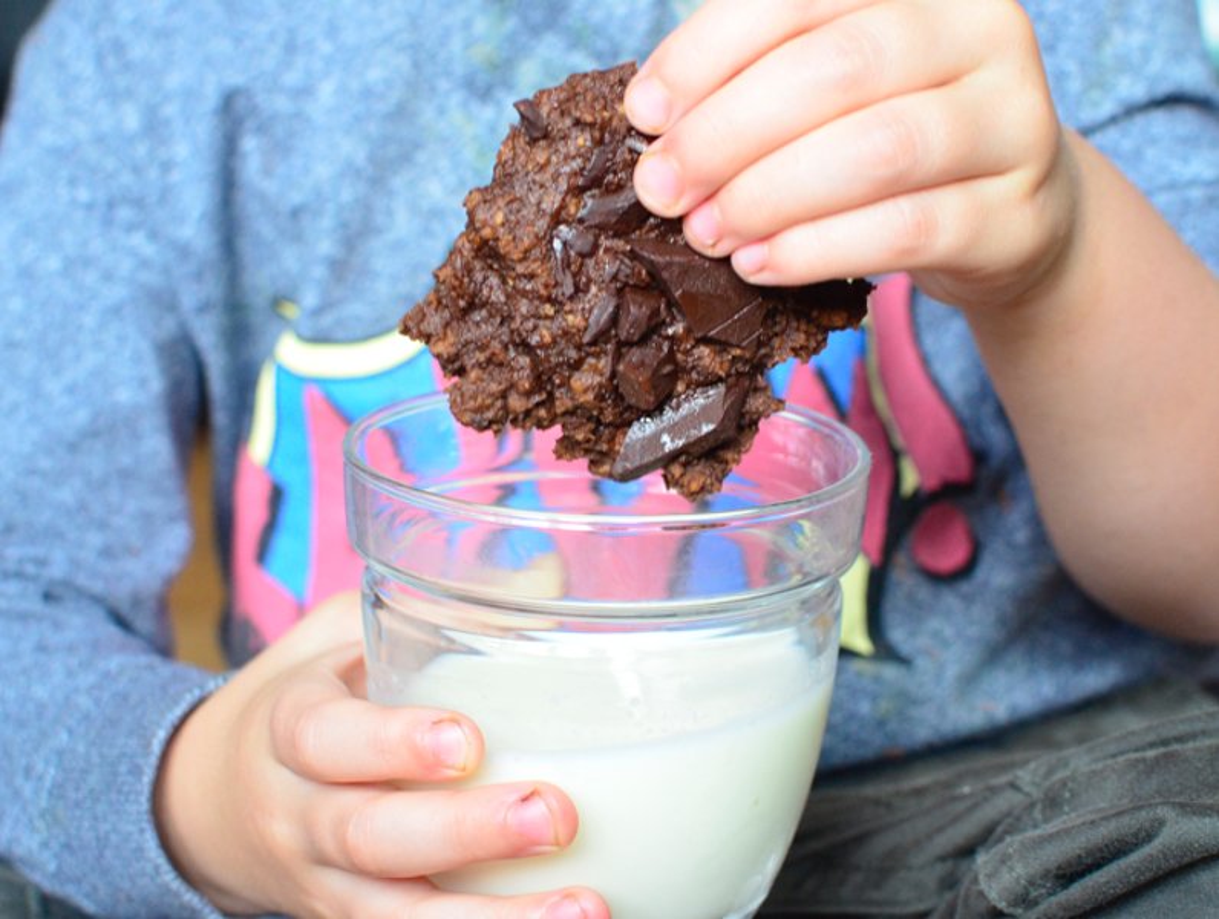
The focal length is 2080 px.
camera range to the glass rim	0.34 m
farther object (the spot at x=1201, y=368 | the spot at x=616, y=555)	the spot at x=1201, y=368
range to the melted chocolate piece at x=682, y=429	0.35 m
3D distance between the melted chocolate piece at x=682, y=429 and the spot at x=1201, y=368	0.17 m
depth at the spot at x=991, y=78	0.36 m
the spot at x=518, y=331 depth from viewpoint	0.35 m
